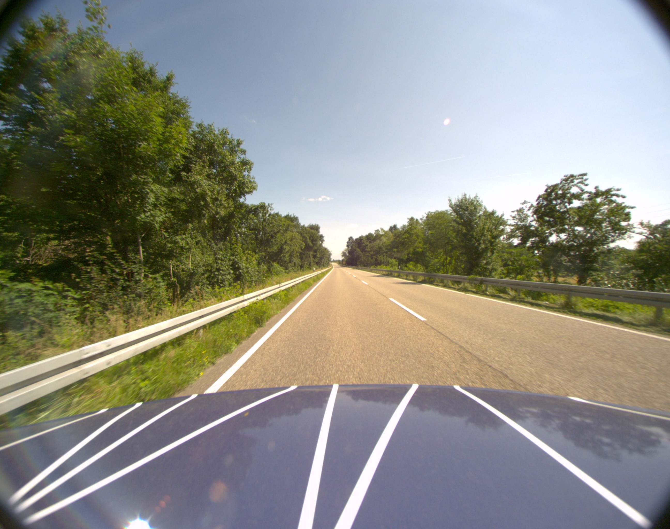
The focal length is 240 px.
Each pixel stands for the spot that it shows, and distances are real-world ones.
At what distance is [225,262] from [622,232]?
765 inches

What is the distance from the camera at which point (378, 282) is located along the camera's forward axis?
20.4m

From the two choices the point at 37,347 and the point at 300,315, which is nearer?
the point at 37,347

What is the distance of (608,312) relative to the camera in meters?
7.39

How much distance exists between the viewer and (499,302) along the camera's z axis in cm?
910

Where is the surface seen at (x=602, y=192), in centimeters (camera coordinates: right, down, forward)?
(1308, -365, 1157)

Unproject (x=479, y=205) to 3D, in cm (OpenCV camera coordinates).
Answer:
(1065, -457, 1748)

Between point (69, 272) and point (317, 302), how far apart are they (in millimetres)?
11121

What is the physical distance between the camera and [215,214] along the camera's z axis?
36.0ft

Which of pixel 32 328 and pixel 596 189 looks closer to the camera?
pixel 32 328

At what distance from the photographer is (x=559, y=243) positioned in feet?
48.3

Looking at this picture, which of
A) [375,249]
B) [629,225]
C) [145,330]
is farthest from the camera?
[375,249]

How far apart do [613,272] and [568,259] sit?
209cm

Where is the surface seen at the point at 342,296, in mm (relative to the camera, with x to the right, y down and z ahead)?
(302, 1514, 12033)

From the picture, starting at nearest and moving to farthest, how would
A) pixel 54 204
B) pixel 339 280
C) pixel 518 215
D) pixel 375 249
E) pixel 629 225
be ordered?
pixel 54 204 → pixel 629 225 → pixel 518 215 → pixel 339 280 → pixel 375 249

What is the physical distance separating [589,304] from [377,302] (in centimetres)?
707

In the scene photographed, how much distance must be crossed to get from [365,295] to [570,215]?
1212 cm

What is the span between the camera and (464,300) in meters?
10.0

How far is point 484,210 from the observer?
60.9ft

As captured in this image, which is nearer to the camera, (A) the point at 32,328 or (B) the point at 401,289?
(A) the point at 32,328

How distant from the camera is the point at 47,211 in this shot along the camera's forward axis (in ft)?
23.9

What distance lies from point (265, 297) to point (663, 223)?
19116 mm

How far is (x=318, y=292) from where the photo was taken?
14.6 meters
